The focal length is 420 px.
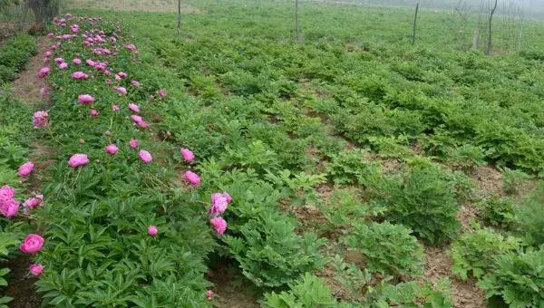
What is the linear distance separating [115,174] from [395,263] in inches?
90.6

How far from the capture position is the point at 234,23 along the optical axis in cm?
1931

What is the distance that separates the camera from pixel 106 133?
3.29 meters

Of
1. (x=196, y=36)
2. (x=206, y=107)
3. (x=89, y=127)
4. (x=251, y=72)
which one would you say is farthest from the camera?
(x=196, y=36)

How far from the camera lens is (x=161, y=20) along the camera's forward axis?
18.7 meters

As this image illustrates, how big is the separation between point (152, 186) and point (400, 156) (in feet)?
11.5

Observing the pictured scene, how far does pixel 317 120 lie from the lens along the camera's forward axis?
6375 millimetres

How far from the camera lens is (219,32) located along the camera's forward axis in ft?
51.4

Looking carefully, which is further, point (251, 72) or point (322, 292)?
point (251, 72)

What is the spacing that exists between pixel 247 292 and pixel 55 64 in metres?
4.97

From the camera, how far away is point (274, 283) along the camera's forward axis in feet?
9.47

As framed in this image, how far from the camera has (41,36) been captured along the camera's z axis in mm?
12203

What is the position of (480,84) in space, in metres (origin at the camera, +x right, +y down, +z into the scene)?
(4.64, -1.54, 9.27)

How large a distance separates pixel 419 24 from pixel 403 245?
24.3 meters

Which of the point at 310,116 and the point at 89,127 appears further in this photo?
the point at 310,116

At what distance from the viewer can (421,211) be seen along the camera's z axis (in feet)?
13.0

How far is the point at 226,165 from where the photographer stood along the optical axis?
4.51m

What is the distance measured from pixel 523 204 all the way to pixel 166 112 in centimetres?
447

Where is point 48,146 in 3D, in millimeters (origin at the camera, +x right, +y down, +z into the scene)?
(-2320, -80, 4336)

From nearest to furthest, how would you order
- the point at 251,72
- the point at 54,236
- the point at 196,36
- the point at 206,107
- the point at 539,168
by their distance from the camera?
the point at 54,236 → the point at 539,168 → the point at 206,107 → the point at 251,72 → the point at 196,36

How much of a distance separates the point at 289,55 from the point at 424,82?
350 centimetres

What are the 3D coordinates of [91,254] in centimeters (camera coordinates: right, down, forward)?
(-101, 56, 233)

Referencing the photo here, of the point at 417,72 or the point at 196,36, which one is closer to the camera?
the point at 417,72
